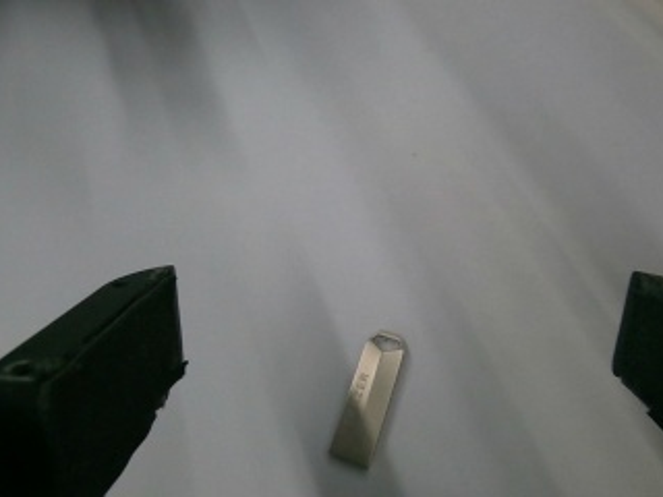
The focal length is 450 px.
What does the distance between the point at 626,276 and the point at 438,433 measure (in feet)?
0.261

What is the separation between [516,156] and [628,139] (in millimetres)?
43

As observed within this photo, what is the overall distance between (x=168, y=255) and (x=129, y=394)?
3.97 inches

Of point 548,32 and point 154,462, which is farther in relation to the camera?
point 548,32

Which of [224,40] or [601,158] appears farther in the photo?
[224,40]

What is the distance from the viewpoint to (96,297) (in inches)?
2.94

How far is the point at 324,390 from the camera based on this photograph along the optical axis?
13.6cm

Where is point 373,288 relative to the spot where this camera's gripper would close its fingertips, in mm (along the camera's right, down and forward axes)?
(0, 7, 37)

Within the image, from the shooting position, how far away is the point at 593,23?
194 millimetres

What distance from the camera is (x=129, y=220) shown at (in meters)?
0.173

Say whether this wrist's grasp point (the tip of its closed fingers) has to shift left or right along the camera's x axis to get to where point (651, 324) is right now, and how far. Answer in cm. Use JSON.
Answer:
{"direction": "right", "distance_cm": 4.3}

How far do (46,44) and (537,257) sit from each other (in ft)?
0.814

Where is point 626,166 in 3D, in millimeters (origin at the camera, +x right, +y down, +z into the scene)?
(108, -30, 159)

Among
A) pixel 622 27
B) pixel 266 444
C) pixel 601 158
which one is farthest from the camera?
pixel 622 27

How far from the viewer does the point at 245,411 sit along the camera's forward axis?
5.36 inches

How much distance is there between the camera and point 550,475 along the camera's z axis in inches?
4.66

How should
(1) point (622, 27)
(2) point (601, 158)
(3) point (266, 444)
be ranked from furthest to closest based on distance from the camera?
1. (1) point (622, 27)
2. (2) point (601, 158)
3. (3) point (266, 444)

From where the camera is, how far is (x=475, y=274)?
0.147m

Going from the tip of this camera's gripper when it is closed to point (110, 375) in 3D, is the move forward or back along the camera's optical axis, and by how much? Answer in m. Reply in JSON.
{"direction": "back", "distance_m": 0.047}

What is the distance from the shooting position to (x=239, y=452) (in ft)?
0.429

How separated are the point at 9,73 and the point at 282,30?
0.435ft

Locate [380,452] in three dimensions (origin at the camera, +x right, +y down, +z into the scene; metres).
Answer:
(0.014, 0.058, 0.126)

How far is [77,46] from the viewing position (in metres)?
0.225

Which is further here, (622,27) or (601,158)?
(622,27)

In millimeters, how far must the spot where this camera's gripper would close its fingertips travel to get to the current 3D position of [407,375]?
40

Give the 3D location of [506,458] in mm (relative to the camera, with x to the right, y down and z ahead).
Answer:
(48, 58, 121)

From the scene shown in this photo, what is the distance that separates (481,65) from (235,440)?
17.3cm
